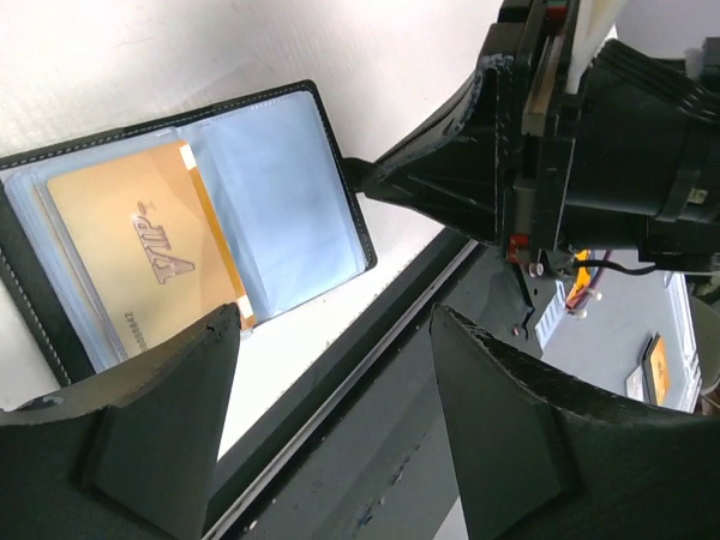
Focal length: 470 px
Operator: For the slowest grab of the gold card at <137, 213>, should the gripper parked at the right or left edge of the picture be used?
Robot: right
Operator: Which sideways direction, left or right, would bring the gripper nearer to the gold card at <137, 213> as the camera sees it?
Robot: left
